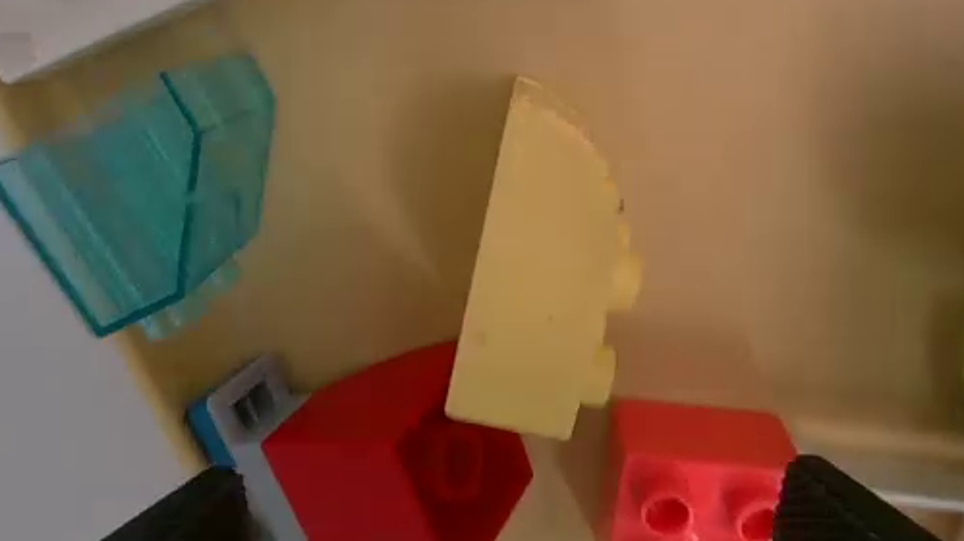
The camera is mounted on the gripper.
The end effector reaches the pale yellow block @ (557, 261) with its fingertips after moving 0.6 cm to the right, 2.1 cm up and 2.4 cm forward.
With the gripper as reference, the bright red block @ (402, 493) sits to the left.
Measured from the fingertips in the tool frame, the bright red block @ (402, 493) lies 1.8 cm to the left, 2.1 cm down and 2.2 cm forward.
